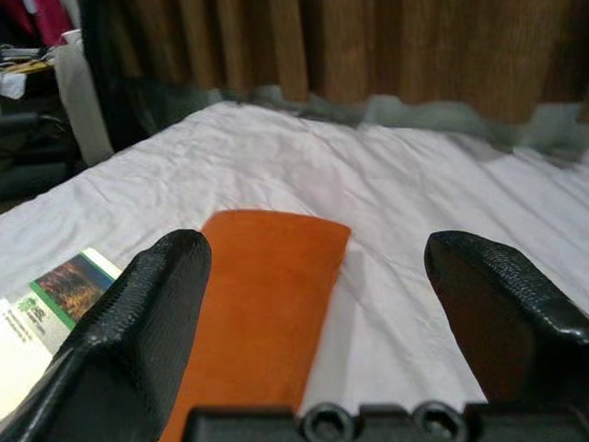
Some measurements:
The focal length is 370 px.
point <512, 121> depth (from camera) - 27.3 inches
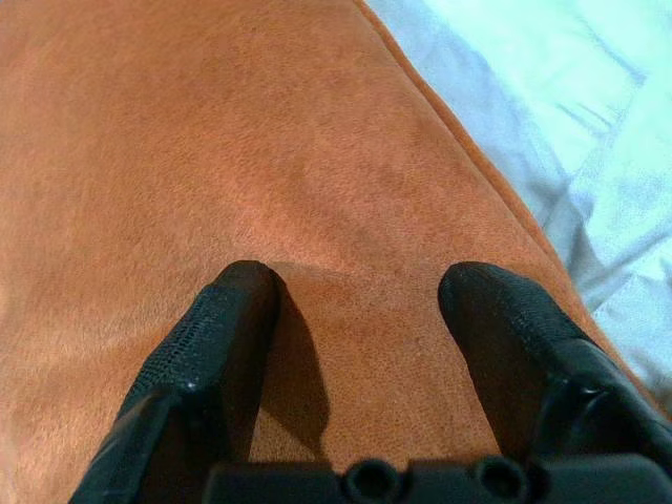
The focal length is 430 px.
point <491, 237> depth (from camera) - 4.4 inches
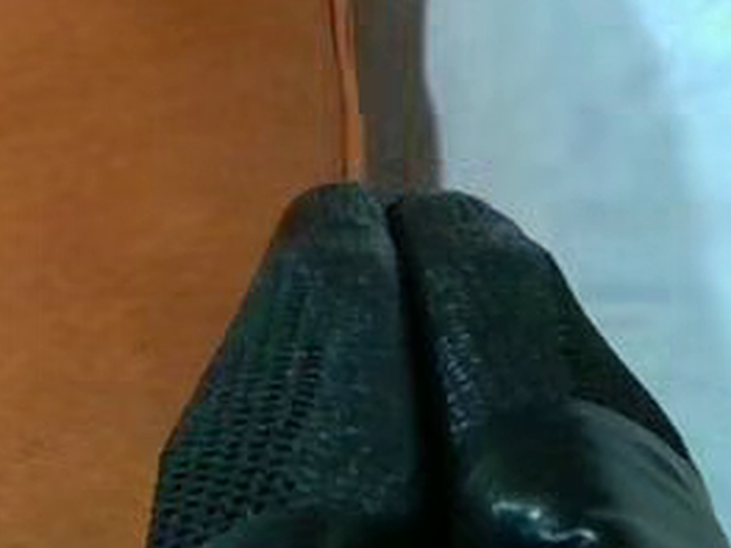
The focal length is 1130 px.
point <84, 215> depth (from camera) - 8.7 inches
